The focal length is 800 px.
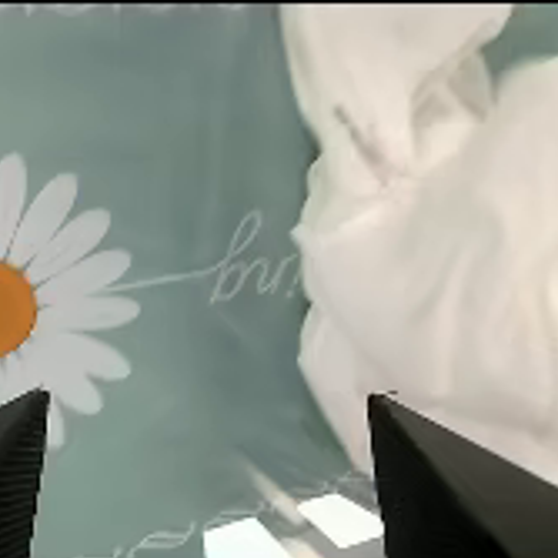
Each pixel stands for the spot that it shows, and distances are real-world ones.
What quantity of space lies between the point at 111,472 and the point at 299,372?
0.097 m

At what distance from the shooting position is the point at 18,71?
0.296 meters

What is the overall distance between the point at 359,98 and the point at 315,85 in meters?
0.020

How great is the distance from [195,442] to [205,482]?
0.019 metres

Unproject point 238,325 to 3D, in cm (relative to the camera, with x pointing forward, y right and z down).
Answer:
(35.0, -1.8, 2.0)

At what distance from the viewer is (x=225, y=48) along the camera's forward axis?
1.115 ft

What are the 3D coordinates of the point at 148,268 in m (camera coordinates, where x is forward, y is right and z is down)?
(0.327, -0.053, -0.004)

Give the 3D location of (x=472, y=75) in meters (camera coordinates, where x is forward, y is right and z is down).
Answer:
(0.399, 0.094, -0.099)

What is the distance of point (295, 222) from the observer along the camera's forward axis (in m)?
0.362

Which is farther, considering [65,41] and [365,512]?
[365,512]

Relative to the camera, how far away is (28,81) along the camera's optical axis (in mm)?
298

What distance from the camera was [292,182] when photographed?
0.360 meters

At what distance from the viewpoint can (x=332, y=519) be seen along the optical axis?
15.17 inches

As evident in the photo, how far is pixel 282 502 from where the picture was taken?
0.369m

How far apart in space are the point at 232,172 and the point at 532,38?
7.60 inches

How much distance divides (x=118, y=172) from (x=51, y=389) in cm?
9.0

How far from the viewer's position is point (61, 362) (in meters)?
0.310

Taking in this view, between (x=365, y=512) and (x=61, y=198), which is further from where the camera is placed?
(x=365, y=512)

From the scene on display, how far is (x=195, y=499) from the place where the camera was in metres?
0.345

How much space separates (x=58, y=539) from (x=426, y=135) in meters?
0.241
